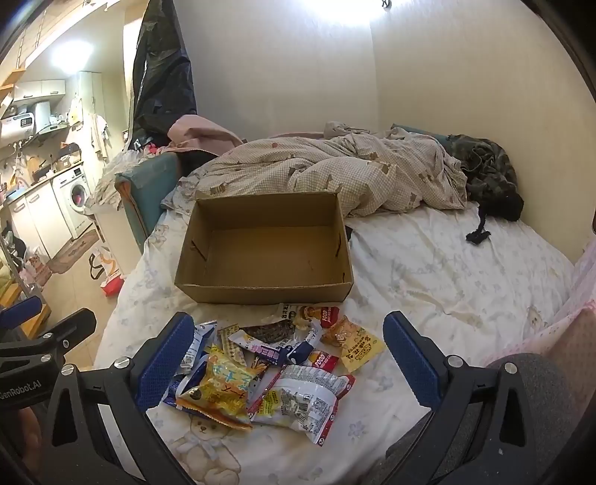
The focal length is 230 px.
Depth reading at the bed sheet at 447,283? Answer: 14.6 inches
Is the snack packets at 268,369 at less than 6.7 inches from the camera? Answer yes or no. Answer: No
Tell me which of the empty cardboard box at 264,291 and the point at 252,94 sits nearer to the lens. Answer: The empty cardboard box at 264,291
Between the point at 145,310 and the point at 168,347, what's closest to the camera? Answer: The point at 168,347
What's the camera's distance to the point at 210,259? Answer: 18.6 inches
